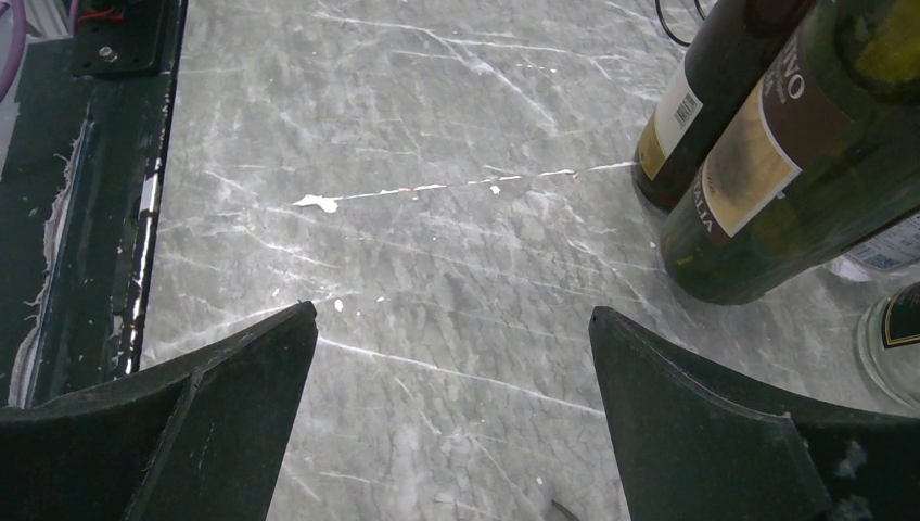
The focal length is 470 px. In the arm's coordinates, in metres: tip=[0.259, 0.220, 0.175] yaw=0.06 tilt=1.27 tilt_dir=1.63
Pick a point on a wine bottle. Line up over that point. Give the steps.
Wine bottle: pixel (890, 320)
Going straight down, the gripper lands at: (460, 389)
Gap right in the image ≈ 0.262 m
Gap up in the image ≈ 0.035 m
Image right, in the arm's axes = (cos(yaw), sin(yaw)) = (cos(0.06), sin(0.06)) = (0.998, 0.060)
Image up, in the arm's axes = (-sin(yaw), cos(yaw)) = (-0.060, 0.998)
Move = gap right × image right + gap up × image up = 0.262 × (0.998, 0.060) + 0.035 × (-0.060, 0.998) = (0.259, 0.051) m
Target = tip + move = (0.259, 0.220) + (0.259, 0.051) = (0.518, 0.271) m
Length of the move = √(0.259² + 0.051²) = 0.264 m
Lined up to begin with (within 0.02 m)? 0.264 ≥ 0.02, so no
